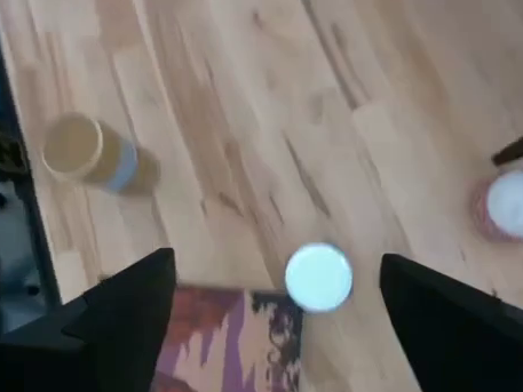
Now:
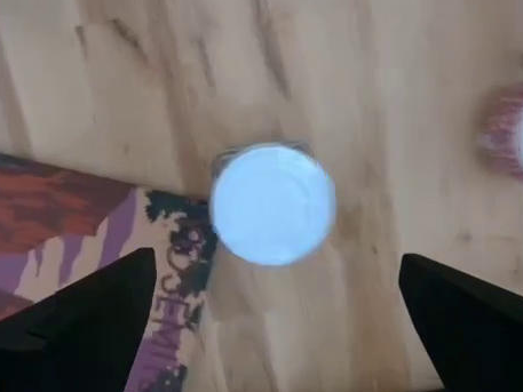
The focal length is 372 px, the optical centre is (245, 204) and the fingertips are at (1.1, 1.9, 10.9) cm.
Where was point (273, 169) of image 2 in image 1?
[317, 259]
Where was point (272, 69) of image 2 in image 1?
[317, 204]
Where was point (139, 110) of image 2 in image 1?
[240, 243]
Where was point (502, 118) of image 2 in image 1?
[480, 202]
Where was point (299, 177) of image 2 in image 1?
[334, 260]
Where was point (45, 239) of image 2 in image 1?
[190, 334]
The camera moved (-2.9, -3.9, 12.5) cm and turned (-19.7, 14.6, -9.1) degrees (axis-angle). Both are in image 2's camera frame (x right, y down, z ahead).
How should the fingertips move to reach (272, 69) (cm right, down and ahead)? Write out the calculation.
In image 1: (317, 204)
Lens distortion: small
Without the rotation = (317, 204) rotated by (19.7, -14.6, 9.1) degrees = (232, 76)
Shift in x = 232 - 272 = -40 px
Pixels from centre = 232 - 245 = -13 px
Depth = (focal length * move right - pixels from centre * move ahead) / shift = (372 * (-2.9) - (-13) * 12.5) / (-40) = (-1078.8 - (-162.5)) / (-40) = -916.3 / (-40) = 22.9 cm
Right of the camera = (x - centre x) * depth / focal length = (272 - 245) * 22.9 / 372 = 1.7 cm
Down from the camera = (y - centre y) * depth / focal length = (69 - 204) * 22.9 / 372 = -8.3 cm
Offset = (right, down, depth) - fingertips = (1.7, -8.3, 22.9) - (1.1, 1.9, 10.9) = (0.6, -10.2, 12.0) cm
Would the fingertips close on that exact spot? no
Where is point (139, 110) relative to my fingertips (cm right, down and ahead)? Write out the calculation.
In image 1: (240, 243)
Lens distortion: small
Without the rotation = (240, 243) rotated by (19.7, -14.6, 9.1) degrees = (145, 103)
Shift in y = 103 - 110 = -7 px, too small to triangulate
Estimated depth: about 23.3 cm
Right of the camera = (x - centre x) * depth / focal length = (139 - 245) * 23.3 / 372 = -6.6 cm
Down from the camera = (y - centre y) * depth / focal length = (110 - 204) * 23.3 / 372 = -5.9 cm
Offset = (right, down, depth) - fingertips = (-6.6, -5.9, 23.3) - (1.1, 1.9, 10.9) = (-7.7, -7.8, 12.4) cm
Would the fingertips close on that exact spot? no
